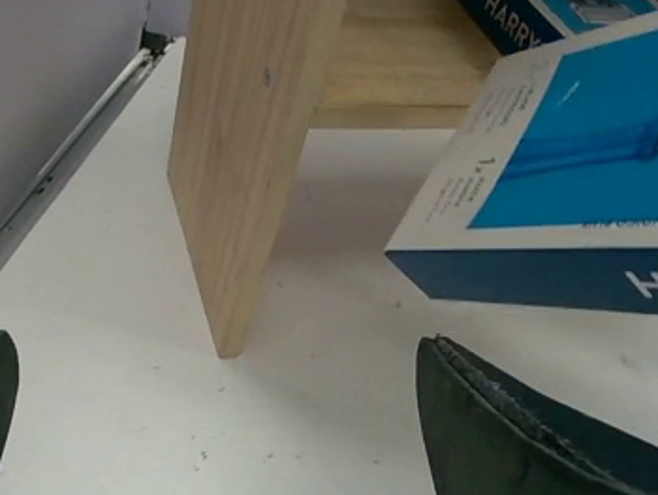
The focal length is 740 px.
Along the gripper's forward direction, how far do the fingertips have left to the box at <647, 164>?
0.098 meters

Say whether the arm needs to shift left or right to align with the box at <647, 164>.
right

